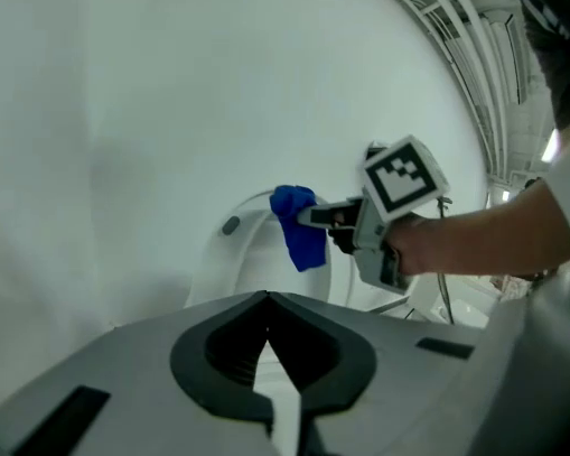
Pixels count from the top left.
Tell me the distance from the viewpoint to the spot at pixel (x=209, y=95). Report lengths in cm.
41.0 cm.
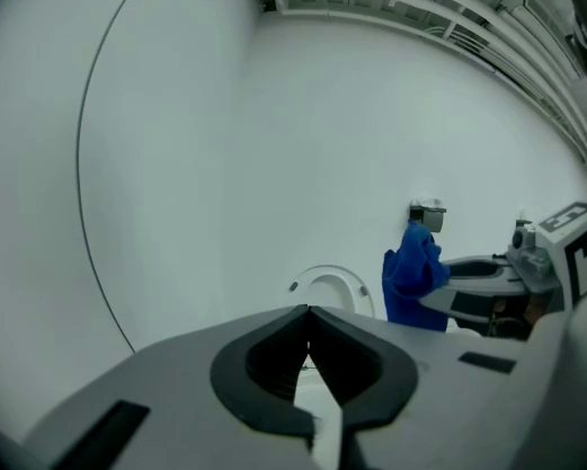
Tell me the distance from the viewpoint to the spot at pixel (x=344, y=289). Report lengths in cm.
61.5 cm.
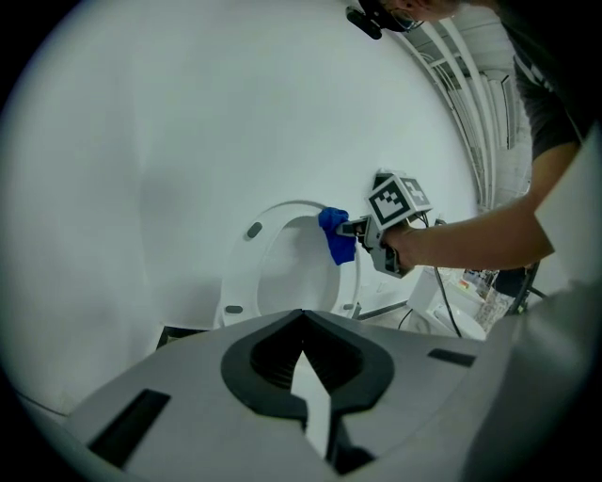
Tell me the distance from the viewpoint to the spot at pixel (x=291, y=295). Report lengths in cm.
36.3 cm.
